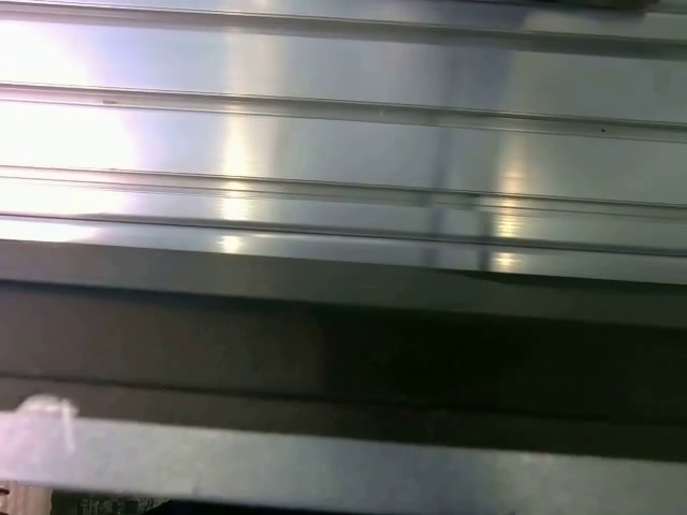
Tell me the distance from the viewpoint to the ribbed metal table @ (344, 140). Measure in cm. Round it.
21 centimeters
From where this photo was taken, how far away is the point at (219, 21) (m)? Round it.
0.21 meters
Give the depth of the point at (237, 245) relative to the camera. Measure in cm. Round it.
22 centimeters
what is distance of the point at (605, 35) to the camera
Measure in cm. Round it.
21 centimeters
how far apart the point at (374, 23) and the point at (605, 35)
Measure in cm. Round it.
12 centimeters
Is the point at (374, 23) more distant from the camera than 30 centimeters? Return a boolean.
false
